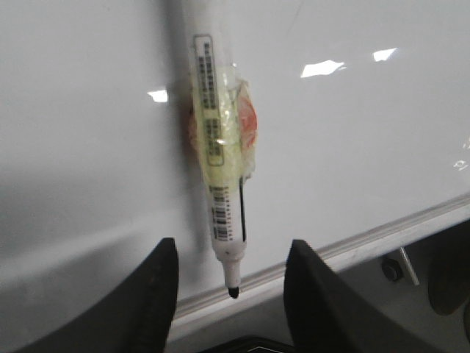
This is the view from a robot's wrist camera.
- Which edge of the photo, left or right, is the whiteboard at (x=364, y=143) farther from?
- left
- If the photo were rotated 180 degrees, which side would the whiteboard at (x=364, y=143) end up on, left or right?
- left
